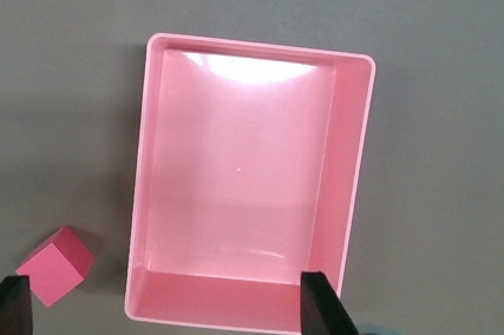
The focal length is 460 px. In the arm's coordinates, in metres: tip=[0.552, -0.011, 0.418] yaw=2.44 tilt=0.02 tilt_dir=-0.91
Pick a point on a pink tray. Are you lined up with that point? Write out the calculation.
Pink tray: at (253, 137)
Spot straight below the gripper: (190, 125)
Gap right in the picture ≈ 0.079 m
Gap up in the picture ≈ -0.017 m
Picture right, in the arm's axes = (cos(yaw), sin(yaw)) = (cos(2.44), sin(2.44)) = (-0.764, 0.645)
Picture up, in the arm's axes = (-sin(yaw), cos(yaw)) = (-0.645, -0.764)
Move = gap right × picture right + gap up × picture up = 0.079 × (-0.764, 0.645) + (-0.017) × (-0.645, -0.764) = (-0.049, 0.064) m
Goal = tip + move = (0.552, -0.011) + (-0.049, 0.064) = (0.503, 0.053) m
Distance to move = √((-0.049)² + 0.064²) = 0.081 m
Lined up (within 0.02 m)? 0.081 ≥ 0.02, so no
